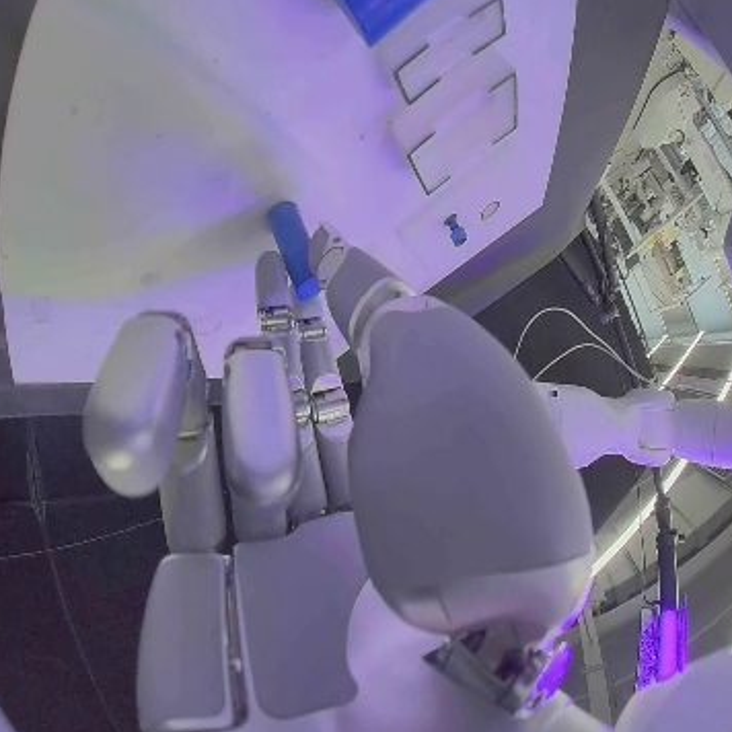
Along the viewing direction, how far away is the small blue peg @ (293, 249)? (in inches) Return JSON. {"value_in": 4.9}
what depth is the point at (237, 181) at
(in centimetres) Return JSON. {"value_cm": 11.5}
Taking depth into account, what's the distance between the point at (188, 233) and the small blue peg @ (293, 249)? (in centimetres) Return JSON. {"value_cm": 6.1}
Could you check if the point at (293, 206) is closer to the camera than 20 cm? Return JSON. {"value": true}
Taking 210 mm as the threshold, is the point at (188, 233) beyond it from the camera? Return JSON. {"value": false}
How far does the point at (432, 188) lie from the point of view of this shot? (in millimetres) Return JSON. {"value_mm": 151}
